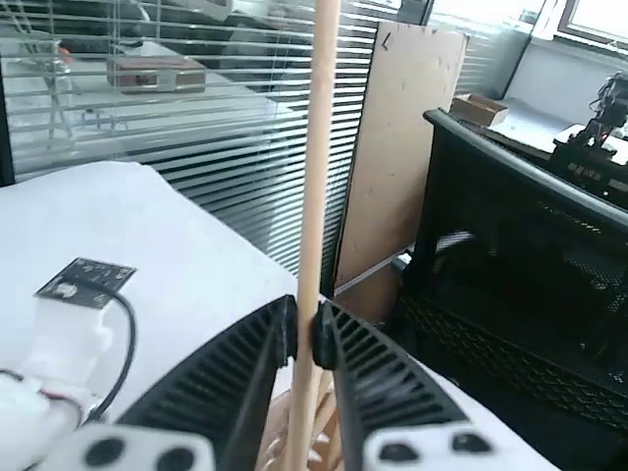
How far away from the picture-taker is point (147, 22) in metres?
0.69

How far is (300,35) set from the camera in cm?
91.7

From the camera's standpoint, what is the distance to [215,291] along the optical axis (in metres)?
0.47

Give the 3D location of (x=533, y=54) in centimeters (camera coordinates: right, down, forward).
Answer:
(86.5, -75.1, 183.8)

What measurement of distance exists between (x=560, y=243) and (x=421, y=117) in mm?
830

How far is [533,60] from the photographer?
6.042 feet

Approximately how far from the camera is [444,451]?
0.243 feet

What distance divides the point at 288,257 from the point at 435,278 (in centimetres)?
55.1

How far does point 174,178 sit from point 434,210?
0.48 metres

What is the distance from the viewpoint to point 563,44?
175.7 cm

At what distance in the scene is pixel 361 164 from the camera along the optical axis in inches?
45.21

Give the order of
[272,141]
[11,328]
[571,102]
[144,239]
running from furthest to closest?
[571,102], [272,141], [144,239], [11,328]

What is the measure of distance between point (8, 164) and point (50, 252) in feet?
0.59

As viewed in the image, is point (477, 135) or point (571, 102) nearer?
point (477, 135)

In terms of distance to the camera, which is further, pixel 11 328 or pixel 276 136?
pixel 276 136

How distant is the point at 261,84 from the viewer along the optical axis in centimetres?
89.9

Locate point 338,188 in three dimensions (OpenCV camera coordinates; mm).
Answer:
(38, -129, 1208)

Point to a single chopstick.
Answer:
[319, 148]
